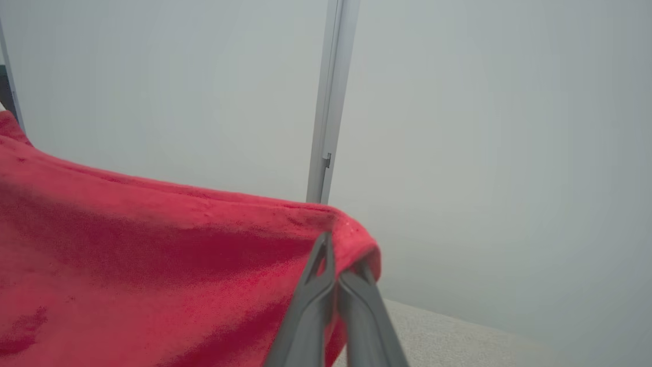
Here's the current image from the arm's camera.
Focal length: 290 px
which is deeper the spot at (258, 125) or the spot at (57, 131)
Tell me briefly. The spot at (57, 131) is the more distant one.
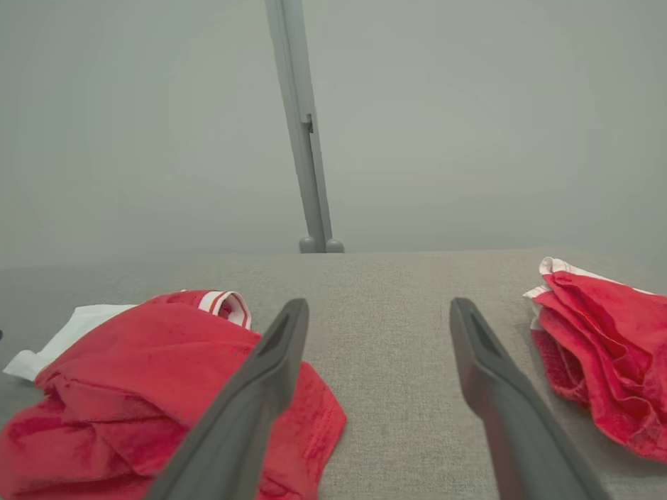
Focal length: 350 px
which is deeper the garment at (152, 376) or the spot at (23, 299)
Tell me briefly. The spot at (23, 299) is the more distant one.
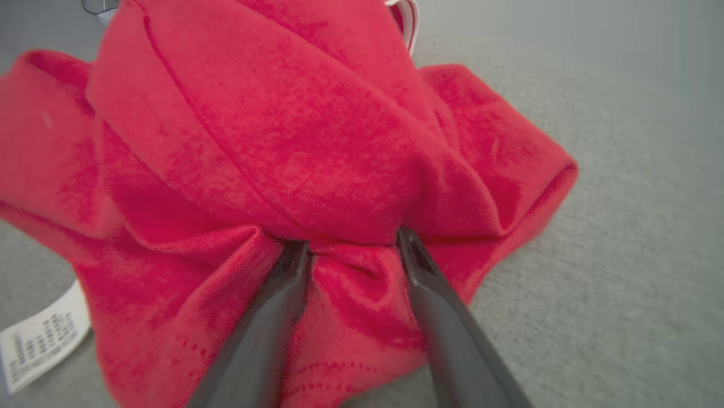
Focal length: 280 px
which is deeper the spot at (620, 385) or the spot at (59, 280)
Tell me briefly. The spot at (59, 280) is the more distant one.
